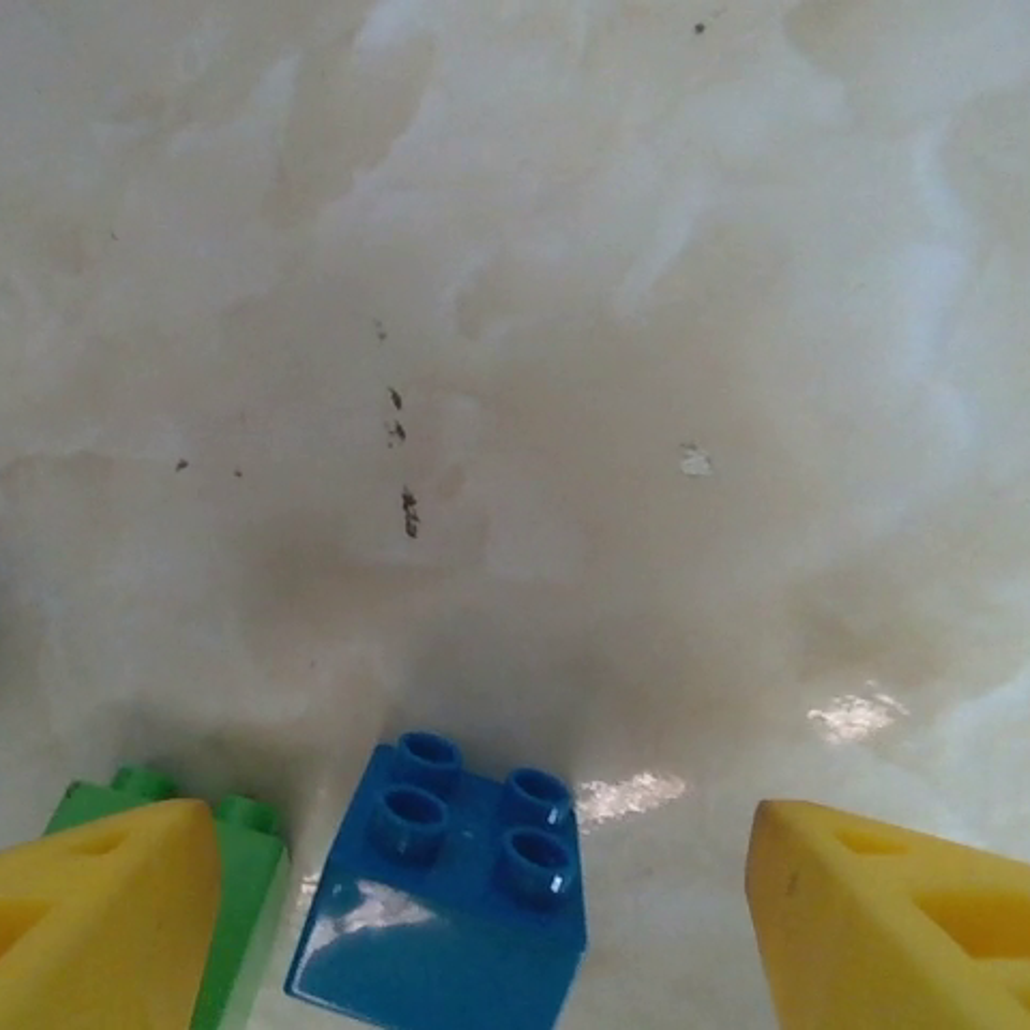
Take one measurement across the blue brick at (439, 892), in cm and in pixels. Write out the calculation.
Real span ≈ 3.2 cm
Endpoints: (330, 854), (585, 943)
Span in the image = √((585 - 330)² + (943 - 854)²) = 270 px
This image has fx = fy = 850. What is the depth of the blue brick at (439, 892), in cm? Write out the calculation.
Depth = focal length × real span / span in the image = 850 × 3.2 / 270 = 10.1 cm
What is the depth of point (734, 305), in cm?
11.2
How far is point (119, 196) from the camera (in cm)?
11.5
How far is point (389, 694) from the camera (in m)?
0.125
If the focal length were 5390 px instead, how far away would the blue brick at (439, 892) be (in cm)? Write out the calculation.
Depth = focal length × real span / span in the image = 5390 × 3.2 / 270 = 63.9 cm
